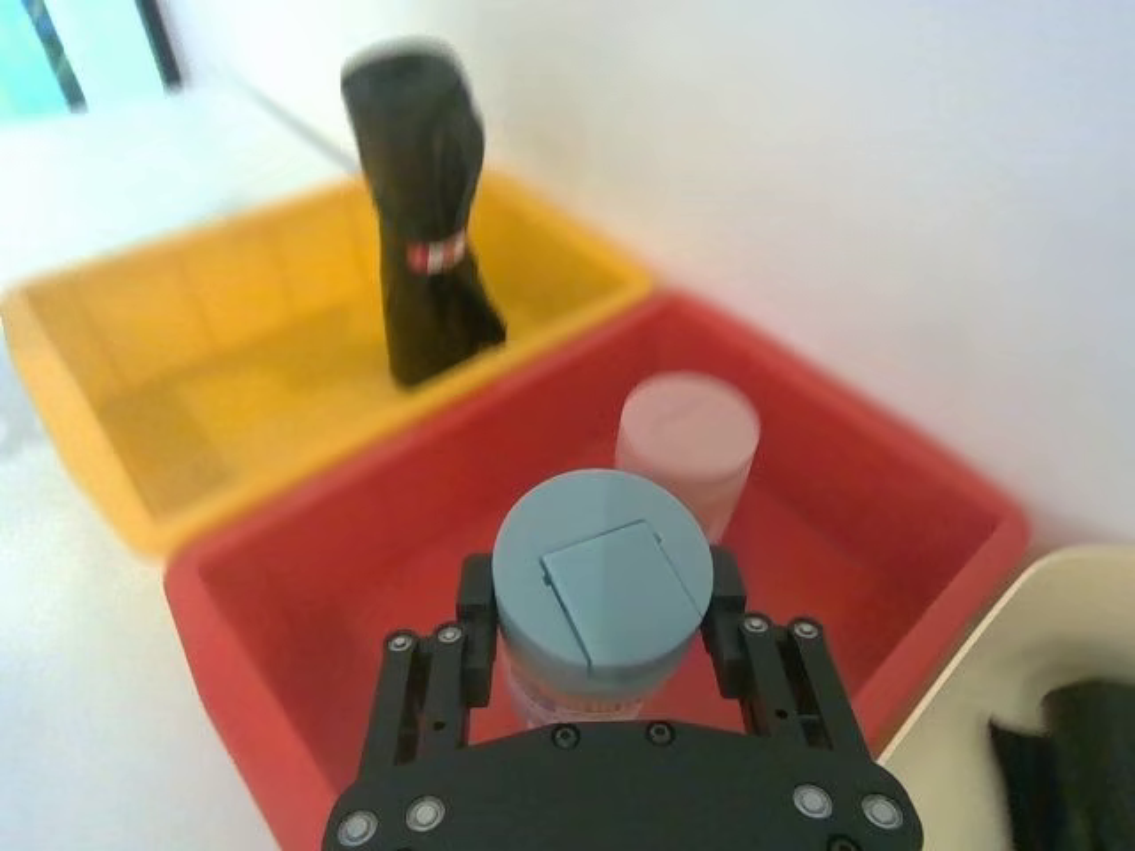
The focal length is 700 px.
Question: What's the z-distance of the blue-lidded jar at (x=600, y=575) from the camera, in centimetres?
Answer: 15.5 cm

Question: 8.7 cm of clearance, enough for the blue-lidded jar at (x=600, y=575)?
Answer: yes

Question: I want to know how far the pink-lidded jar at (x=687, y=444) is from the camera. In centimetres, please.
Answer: 23.9 cm

